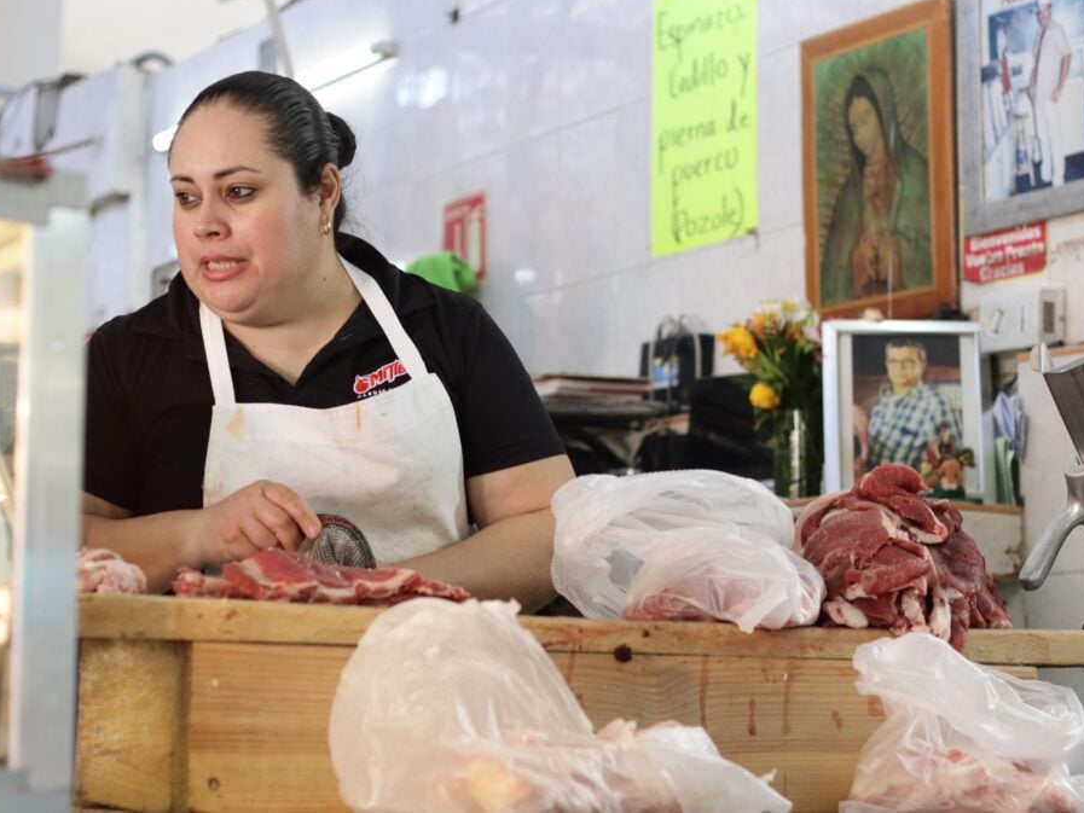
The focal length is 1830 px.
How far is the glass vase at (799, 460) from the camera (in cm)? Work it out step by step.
Endpoints: (793, 409), (798, 499)
Physical size ~ 25.2 cm
Size in pixels = sqrt((798 - 793)**2 + (499 - 409)**2) = 90 px
Depth = focal length * physical size / size in pixels = 1830 * 25.2 / 90 = 512.4 cm
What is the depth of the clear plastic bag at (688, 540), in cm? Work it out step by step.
Endpoints: (552, 571), (823, 580)
Physical size ~ 38.7 cm
Size in pixels = sqrt((823 - 552)**2 + (580 - 571)**2) = 271 px
Depth = focal length * physical size / size in pixels = 1830 * 38.7 / 271 = 261.3 cm
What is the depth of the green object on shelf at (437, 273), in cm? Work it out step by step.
Endpoints: (410, 261), (477, 289)
Physical size ~ 28.2 cm
Size in pixels = sqrt((477 - 410)**2 + (289 - 261)**2) = 73 px
Depth = focal length * physical size / size in pixels = 1830 * 28.2 / 73 = 706.9 cm
